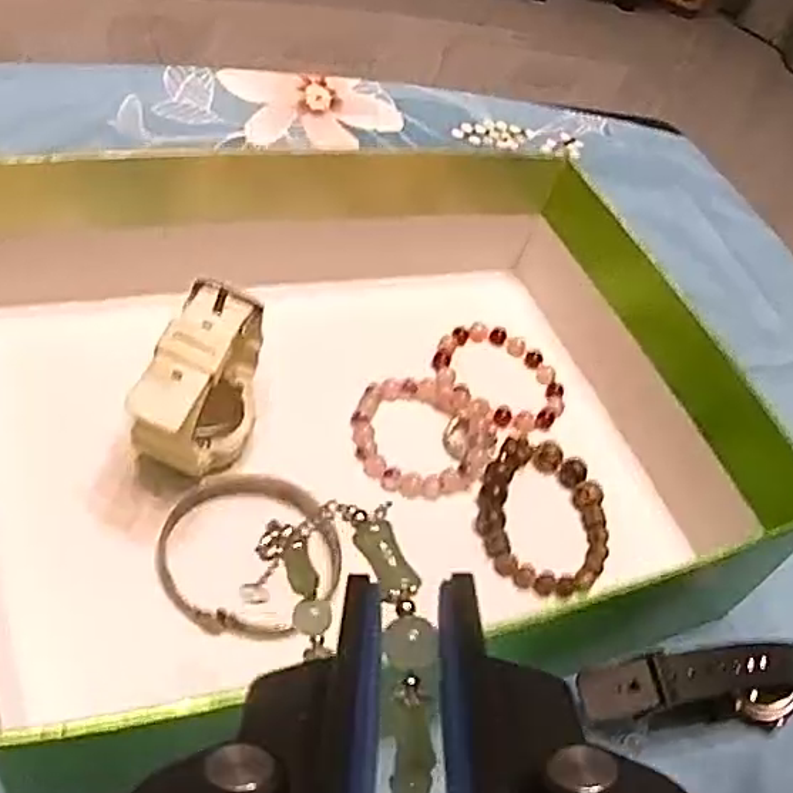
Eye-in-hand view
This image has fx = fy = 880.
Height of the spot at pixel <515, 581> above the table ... 0.0 cm
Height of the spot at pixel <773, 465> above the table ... 6.1 cm
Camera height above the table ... 25.1 cm
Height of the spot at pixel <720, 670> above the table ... 3.3 cm
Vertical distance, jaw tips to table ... 13.8 cm
